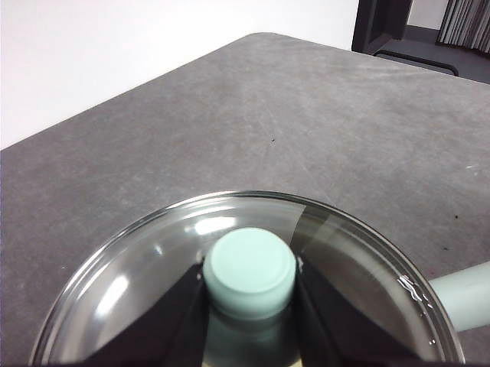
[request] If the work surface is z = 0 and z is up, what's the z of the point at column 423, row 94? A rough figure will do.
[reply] Its height is 0.00 meters.
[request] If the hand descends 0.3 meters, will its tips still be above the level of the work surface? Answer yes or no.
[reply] no
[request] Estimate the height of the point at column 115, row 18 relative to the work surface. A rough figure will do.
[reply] Its height is 0.12 meters.
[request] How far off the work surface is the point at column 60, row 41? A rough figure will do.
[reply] It's 0.11 meters up.
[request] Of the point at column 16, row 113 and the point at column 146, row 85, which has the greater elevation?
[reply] It's the point at column 16, row 113.
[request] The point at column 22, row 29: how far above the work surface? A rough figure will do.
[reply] Its height is 0.14 meters.
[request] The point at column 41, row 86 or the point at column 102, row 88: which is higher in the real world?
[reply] The point at column 41, row 86 is higher.
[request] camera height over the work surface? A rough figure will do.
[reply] It's 0.28 meters up.
